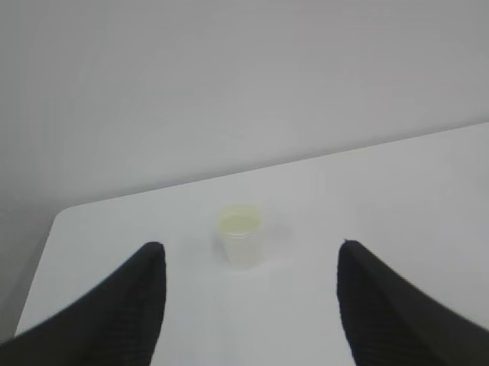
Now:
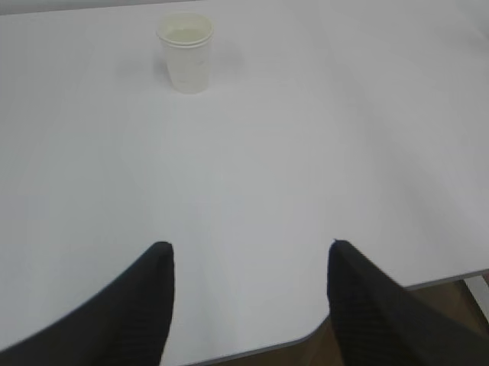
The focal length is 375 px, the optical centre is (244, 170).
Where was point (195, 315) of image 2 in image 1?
out of view
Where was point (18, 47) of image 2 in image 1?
[93, 239]
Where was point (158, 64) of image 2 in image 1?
[213, 243]
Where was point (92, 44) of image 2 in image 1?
[155, 229]
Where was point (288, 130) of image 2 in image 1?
hidden
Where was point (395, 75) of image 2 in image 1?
[442, 235]
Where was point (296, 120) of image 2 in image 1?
hidden
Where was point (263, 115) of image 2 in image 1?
[317, 293]
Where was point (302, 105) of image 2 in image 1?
hidden
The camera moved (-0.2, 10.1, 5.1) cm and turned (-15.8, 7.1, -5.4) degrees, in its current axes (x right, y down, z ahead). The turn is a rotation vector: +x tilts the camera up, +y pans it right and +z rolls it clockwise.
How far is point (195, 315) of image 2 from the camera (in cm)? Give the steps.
Same point in image 1: out of view, so can't triangulate
Depth by eye: about 33.9 cm
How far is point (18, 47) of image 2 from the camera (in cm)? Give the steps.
Same point in image 1: (93, 239)
Lens distortion: small
Without the rotation = (93, 239) rotated by (15.8, -7.1, 5.4) degrees = (36, 118)
Parallax in y = 118 - 47 = 71 px
Pixels from centre = 118 - 170 = -52 px
Depth = (focal length * move down - pixels from centre * move ahead) / parallax = (375 * 10.1 - (-52) * 5.1) / 71 = (3787.5 - (-265.2)) / 71 = 4052.7 / 71 = 57.1 cm
